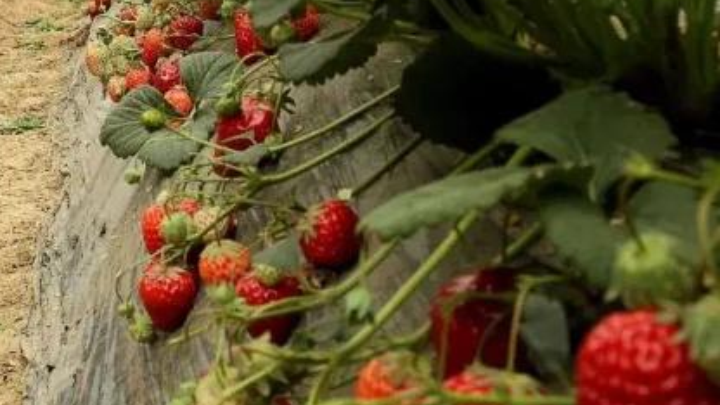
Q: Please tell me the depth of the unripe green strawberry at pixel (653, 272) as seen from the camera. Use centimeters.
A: about 51.4 centimeters
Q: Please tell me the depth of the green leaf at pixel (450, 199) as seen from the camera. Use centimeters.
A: about 59.7 centimeters
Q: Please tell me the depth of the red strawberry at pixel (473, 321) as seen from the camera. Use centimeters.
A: about 64.6 centimeters
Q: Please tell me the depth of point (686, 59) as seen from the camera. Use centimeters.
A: about 77.9 centimeters
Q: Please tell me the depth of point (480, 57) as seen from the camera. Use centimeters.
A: about 80.9 centimeters
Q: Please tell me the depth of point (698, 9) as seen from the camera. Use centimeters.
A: about 77.2 centimeters
